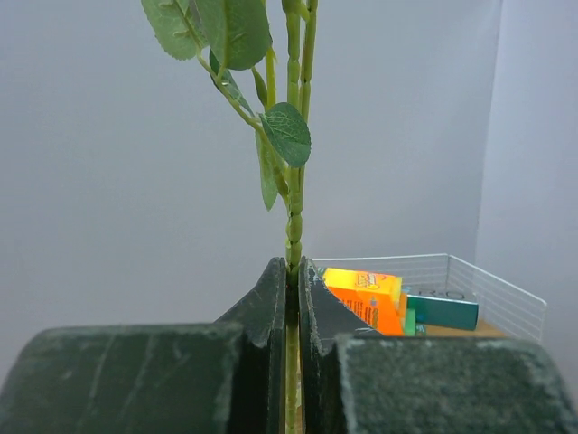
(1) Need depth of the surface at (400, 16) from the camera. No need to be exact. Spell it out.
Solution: fifty-six centimetres
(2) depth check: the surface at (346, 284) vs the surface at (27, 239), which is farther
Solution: the surface at (27, 239)
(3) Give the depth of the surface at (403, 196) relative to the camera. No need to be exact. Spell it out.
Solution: sixty-one centimetres
